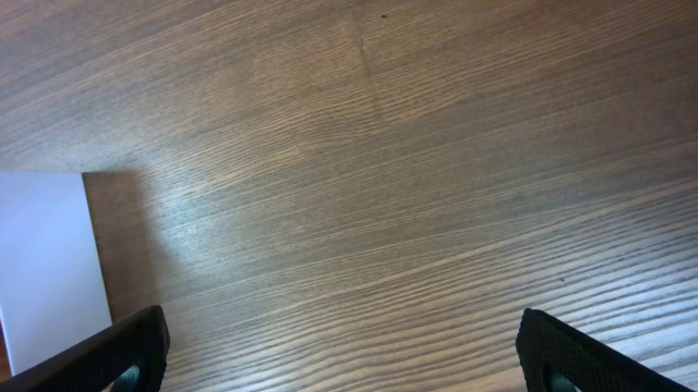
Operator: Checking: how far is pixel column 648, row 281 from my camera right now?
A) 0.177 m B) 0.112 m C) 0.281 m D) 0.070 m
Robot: C)
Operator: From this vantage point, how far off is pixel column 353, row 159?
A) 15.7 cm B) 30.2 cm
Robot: B)
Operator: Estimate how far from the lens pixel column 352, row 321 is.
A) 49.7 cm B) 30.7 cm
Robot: B)
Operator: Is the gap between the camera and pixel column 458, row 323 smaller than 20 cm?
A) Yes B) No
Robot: B)
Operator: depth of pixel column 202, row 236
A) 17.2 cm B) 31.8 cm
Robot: B)
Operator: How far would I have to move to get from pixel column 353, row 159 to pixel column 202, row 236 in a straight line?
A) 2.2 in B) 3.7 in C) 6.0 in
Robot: C)
